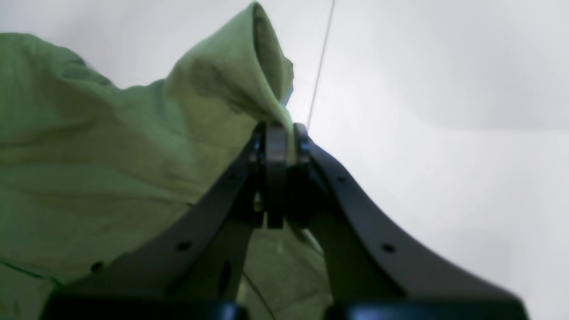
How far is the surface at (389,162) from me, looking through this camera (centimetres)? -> 19.0 cm.
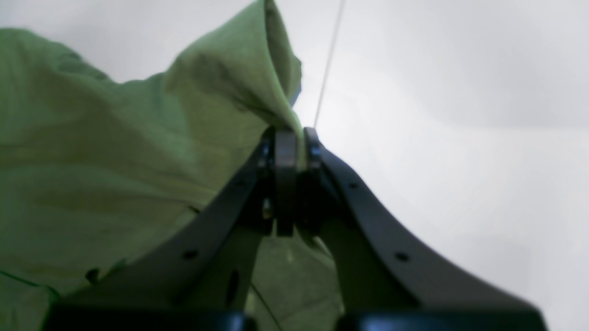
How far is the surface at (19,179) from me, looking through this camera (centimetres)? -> 17.2 cm.
